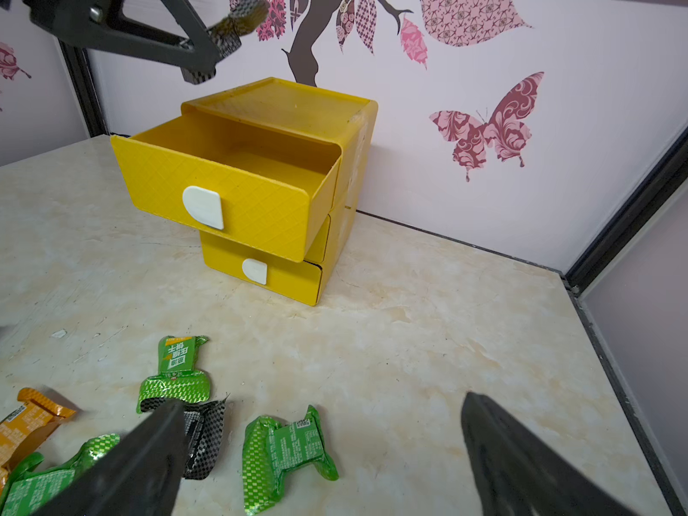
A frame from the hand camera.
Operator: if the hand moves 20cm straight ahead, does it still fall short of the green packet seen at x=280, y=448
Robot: No.
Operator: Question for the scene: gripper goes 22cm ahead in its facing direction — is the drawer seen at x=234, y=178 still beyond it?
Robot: No.
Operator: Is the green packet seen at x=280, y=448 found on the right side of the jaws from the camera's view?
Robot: No.
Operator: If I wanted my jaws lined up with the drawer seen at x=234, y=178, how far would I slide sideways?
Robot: Left by 7.5cm.
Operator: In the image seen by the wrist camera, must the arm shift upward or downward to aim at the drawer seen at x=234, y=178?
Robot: Up.
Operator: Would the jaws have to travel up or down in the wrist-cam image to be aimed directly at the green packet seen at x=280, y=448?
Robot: Down.
